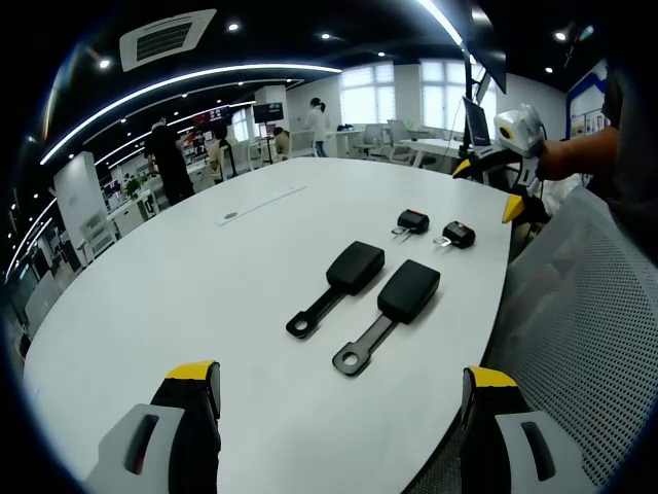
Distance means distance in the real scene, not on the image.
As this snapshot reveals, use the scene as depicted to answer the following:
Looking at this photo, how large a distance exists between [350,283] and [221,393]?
184mm

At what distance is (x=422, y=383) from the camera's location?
16.4 centimetres

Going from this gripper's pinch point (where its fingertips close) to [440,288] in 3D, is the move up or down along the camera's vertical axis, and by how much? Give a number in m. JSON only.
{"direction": "up", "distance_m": 0.026}

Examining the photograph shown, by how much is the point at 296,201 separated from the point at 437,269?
355 millimetres

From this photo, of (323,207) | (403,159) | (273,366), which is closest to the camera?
(273,366)

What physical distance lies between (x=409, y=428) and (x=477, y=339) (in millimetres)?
119

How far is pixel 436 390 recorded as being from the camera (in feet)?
0.51

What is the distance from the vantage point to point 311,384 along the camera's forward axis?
173 mm

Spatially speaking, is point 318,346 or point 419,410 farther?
point 318,346

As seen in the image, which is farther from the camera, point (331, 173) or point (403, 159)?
point (403, 159)

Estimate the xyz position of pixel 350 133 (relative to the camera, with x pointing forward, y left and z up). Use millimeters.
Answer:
(3225, -194, 2189)

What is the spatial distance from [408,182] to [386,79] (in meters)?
4.53

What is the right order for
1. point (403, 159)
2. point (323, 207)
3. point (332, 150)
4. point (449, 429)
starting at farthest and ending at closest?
point (332, 150)
point (403, 159)
point (323, 207)
point (449, 429)

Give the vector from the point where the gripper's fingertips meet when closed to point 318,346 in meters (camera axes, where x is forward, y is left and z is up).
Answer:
(0.089, 0.024, -0.024)

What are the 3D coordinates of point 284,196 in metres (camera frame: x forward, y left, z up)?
(0.529, 0.139, 0.171)

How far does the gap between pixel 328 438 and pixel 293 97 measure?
6375 mm

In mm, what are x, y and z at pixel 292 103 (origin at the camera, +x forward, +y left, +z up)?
(4530, 1211, 4187)

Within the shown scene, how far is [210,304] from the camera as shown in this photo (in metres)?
0.25

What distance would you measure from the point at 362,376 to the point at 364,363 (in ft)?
0.04

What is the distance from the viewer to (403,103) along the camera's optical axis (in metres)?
3.40

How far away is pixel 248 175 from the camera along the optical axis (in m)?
0.78

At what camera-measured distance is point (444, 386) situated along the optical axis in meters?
0.16

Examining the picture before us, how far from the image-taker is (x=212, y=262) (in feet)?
1.08

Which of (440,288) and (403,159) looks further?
(403,159)

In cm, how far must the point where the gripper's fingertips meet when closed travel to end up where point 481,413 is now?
7.9

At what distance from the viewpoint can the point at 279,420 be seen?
0.14 metres

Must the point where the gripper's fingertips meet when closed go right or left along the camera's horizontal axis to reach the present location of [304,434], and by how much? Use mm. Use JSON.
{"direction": "left", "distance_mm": 31}
